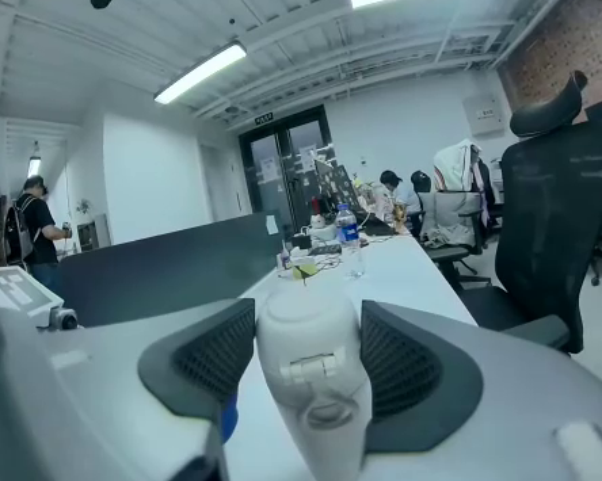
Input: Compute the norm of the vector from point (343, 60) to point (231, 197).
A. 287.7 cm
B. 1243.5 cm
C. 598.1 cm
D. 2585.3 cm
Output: A. 287.7 cm
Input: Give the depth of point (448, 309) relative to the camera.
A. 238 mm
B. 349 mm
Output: B. 349 mm
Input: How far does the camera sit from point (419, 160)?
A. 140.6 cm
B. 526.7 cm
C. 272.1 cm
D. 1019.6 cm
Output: C. 272.1 cm
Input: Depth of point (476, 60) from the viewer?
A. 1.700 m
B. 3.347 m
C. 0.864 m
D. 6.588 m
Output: A. 1.700 m
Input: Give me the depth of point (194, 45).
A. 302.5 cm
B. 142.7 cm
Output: B. 142.7 cm
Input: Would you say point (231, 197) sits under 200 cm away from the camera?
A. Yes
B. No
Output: B. No
